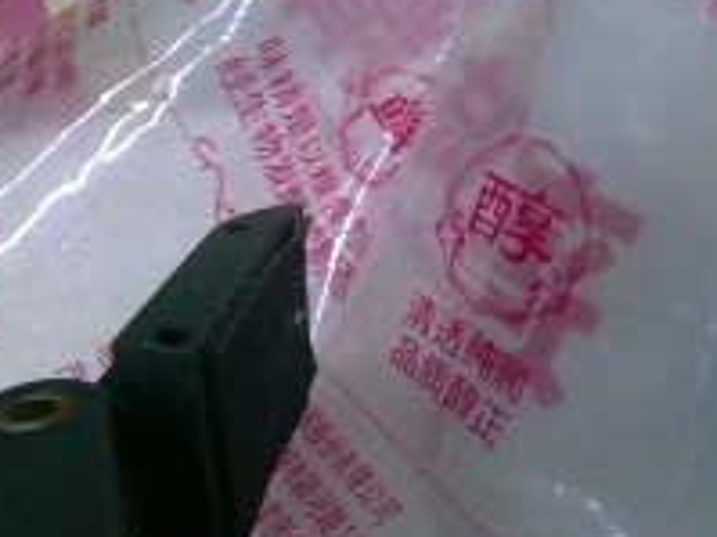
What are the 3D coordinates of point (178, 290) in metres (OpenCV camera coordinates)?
(-0.017, 0.002, 0.079)

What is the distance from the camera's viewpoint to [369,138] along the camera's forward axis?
0.121 meters

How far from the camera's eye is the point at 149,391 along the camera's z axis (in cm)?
6.9

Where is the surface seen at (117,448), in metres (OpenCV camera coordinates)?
(-0.019, 0.015, 0.067)

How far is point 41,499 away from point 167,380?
0.014 metres

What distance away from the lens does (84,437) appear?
6.5 centimetres

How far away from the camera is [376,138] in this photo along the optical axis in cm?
12.0

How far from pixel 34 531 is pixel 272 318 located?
3.2 cm

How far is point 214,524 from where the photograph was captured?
0.070m

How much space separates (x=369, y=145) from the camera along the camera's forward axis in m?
0.120

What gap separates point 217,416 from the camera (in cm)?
7.0

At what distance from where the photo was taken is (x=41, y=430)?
0.218 ft

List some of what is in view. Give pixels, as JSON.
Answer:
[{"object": "packet", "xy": [653, 196]}]

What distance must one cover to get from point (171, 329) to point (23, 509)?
1.9cm
